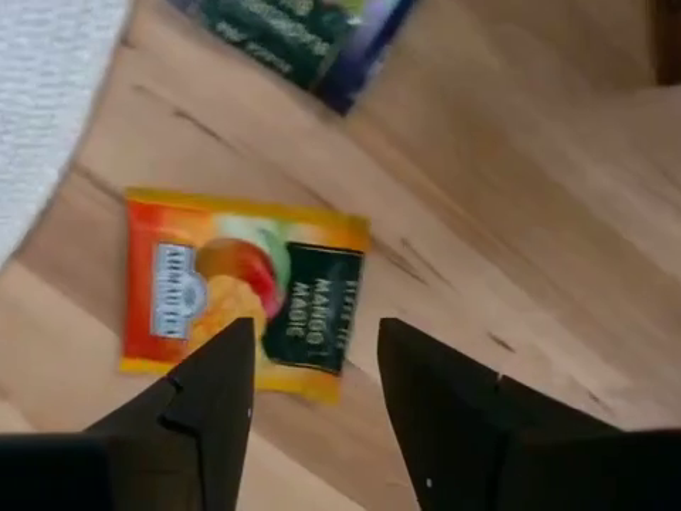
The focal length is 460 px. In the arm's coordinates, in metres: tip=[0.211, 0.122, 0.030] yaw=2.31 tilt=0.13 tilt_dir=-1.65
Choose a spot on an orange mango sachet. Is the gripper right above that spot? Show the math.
Orange mango sachet: pixel (241, 295)
Where the gripper would land: (323, 282)
Error right in the picture ≈ -0.027 m
Error up in the picture ≈ -0.005 m
Picture right, in the arm's axes = (cos(yaw), sin(yaw)) = (cos(2.31), sin(2.31)) = (-0.674, 0.739)
Picture up, in the arm's axes = (-sin(yaw), cos(yaw)) = (-0.739, -0.674)
Move = error right × picture right + error up × picture up = -0.027 × (-0.674, 0.739) + (-0.005) × (-0.739, -0.674) = (0.022, -0.017) m
Goal = tip + move = (0.211, 0.122) + (0.022, -0.017) = (0.233, 0.105) m
Distance to move = √(0.022² + (-0.017)²) = 0.028 m
Lined up (within 0.02 m)? 0.028 ≥ 0.02, so no
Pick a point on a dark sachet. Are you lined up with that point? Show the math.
Dark sachet: pixel (301, 40)
Where the gripper would land: (323, 282)
Error right in the picture ≈ -0.008 m
Error up in the picture ≈ 0.071 m
Picture right, in the arm's axes = (cos(yaw), sin(yaw)) = (cos(2.31), sin(2.31)) = (-0.674, 0.739)
Picture up, in the arm's axes = (-sin(yaw), cos(yaw)) = (-0.739, -0.674)
Move = error right × picture right + error up × picture up = -0.008 × (-0.674, 0.739) + 0.071 × (-0.739, -0.674) = (-0.047, -0.054) m
Goal = tip + move = (0.211, 0.122) + (-0.047, -0.054) = (0.164, 0.068) m
Distance to move = √((-0.047)² + (-0.054)²) = 0.072 m
Lined up (within 0.02 m)? 0.072 ≥ 0.02, so no
